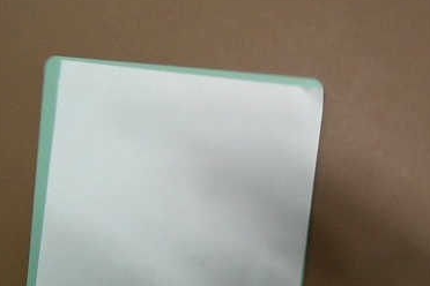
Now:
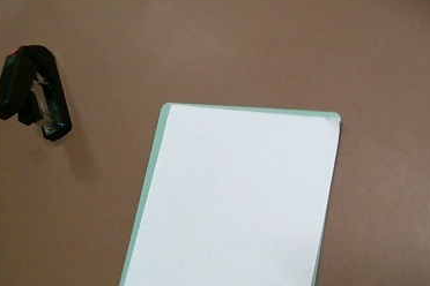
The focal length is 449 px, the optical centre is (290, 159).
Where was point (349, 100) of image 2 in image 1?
[333, 63]
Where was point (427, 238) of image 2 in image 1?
out of view
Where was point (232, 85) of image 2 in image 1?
[157, 32]
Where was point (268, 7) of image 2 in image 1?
out of view
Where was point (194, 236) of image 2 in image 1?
[128, 251]
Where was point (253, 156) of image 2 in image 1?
[202, 138]
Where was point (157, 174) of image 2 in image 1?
[57, 165]
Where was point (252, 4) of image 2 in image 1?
out of view
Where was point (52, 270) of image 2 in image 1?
out of view
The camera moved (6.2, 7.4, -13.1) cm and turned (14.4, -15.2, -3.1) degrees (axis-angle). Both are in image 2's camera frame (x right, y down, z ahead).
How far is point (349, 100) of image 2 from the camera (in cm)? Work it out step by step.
Same point in image 1: (333, 63)
Lens distortion: small
With the camera's turn undone = (333, 63) rotated by (-14.4, 15.2, 3.1) degrees = (460, 181)
Shift in x = 460 - 349 = 111 px
Pixels from centre = 460 - 290 = 170 px
Depth = (focal length · move right - pixels from centre · move ahead) / shift = (449 · 6.2 - 170 · (-13.1)) / 111 = (2783.8 - (-2227)) / 111 = 5010.8 / 111 = 45.1 cm
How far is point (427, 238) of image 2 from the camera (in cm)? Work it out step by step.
Same point in image 1: out of view, so can't triangulate
Estimated depth ≈ 39.7 cm
